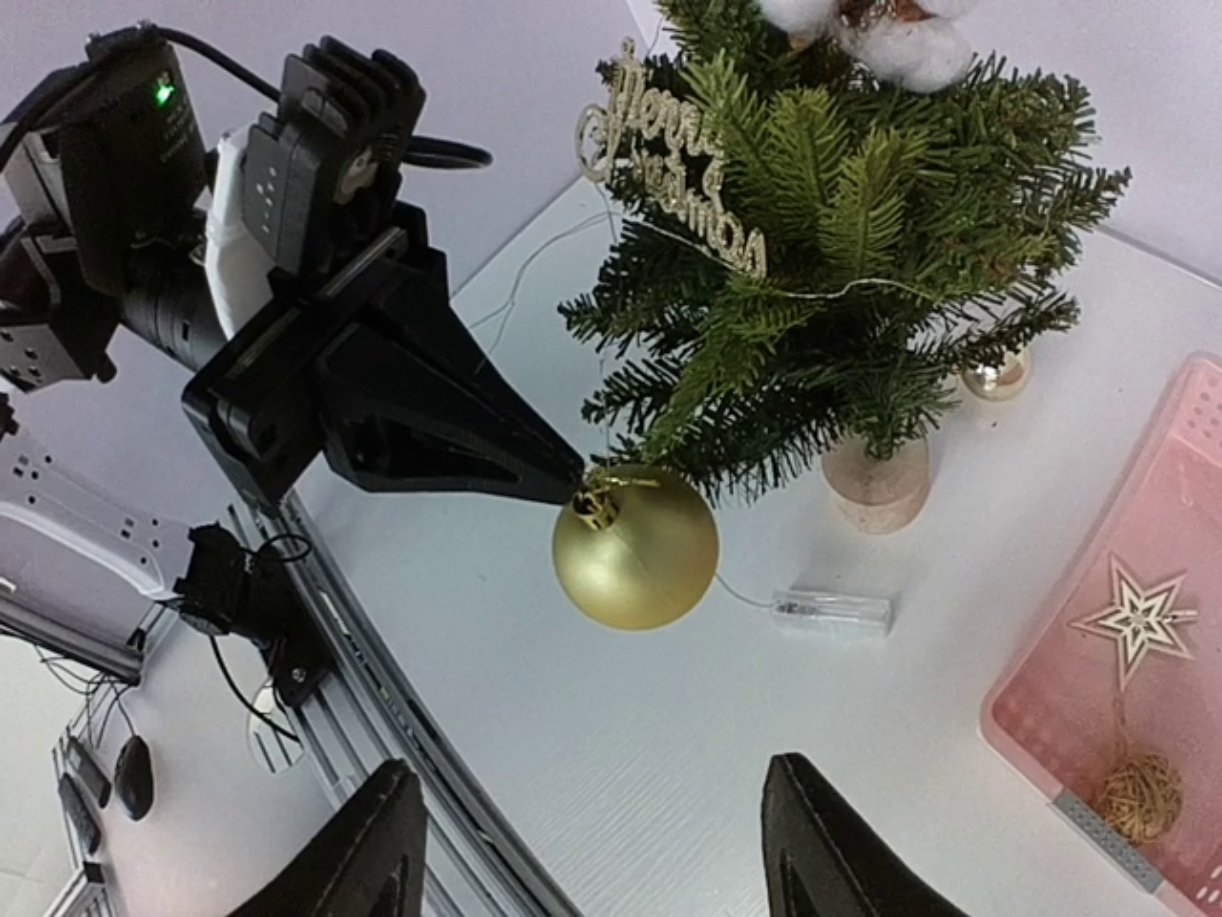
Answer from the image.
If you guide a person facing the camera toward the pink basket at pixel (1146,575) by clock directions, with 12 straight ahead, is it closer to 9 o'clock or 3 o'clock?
9 o'clock

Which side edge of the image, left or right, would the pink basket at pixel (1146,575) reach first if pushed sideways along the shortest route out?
right

